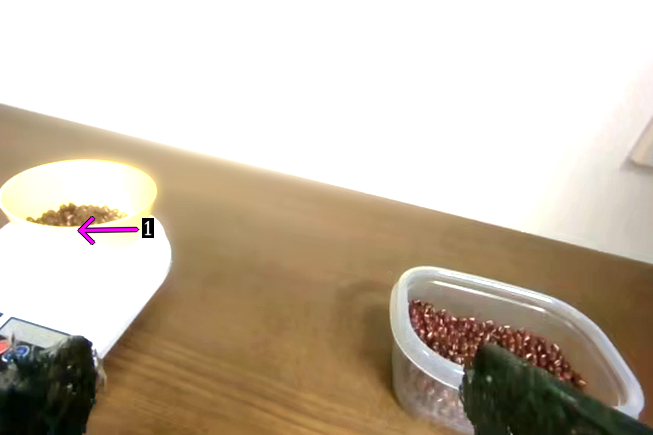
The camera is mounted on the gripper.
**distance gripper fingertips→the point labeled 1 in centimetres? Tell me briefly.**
Something like 24.5 cm.

